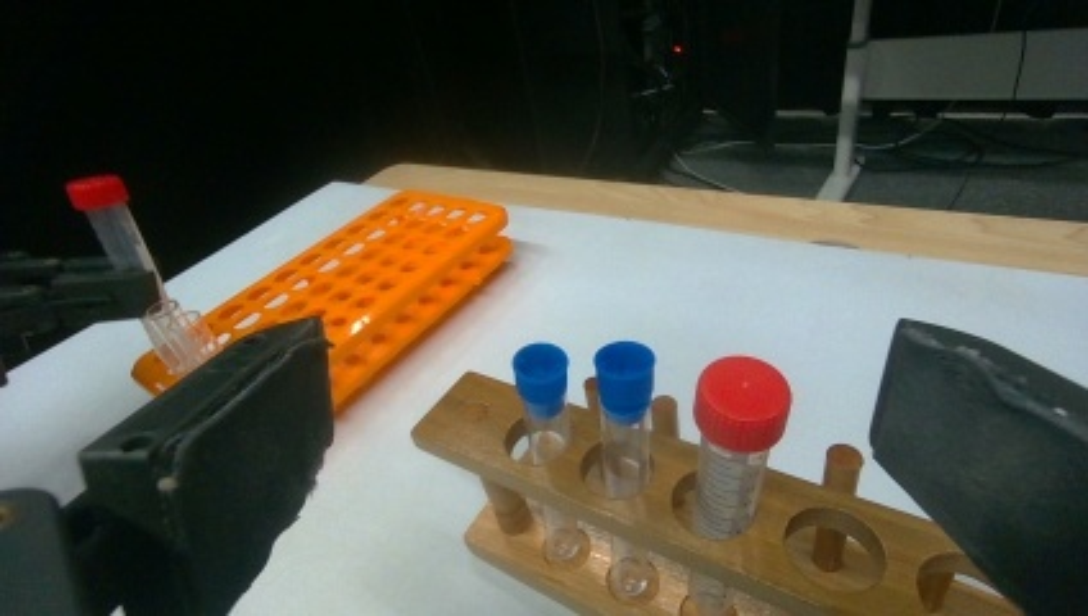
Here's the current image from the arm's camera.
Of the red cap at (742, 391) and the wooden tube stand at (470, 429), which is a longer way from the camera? The wooden tube stand.
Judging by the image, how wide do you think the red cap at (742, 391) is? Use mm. About 20 millimetres.
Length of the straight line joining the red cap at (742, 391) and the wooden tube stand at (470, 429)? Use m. About 0.102 metres.
